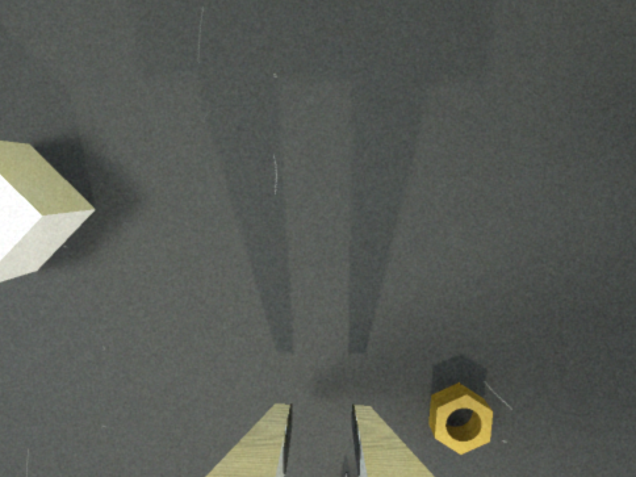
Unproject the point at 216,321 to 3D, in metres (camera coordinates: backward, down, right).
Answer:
(-0.174, 0.030, -0.037)

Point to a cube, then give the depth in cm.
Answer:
[20,210], 13.7 cm

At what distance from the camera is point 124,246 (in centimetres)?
17.1

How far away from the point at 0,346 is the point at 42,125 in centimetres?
8.4

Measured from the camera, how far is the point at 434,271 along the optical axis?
0.557ft

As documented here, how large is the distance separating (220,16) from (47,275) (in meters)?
0.111

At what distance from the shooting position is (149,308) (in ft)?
0.569

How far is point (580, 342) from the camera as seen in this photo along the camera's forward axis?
0.172 m

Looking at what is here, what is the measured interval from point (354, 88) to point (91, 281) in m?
0.117

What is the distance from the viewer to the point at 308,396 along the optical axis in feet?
0.578

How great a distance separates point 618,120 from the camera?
0.162 meters

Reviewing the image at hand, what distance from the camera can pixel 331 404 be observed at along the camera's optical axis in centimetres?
17.6

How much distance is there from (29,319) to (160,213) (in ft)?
0.212

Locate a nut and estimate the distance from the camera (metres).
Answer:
(465, 431), 0.172 metres

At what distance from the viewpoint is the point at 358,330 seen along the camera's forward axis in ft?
0.567

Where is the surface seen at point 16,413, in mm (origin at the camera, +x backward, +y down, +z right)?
(-180, 67, -115)
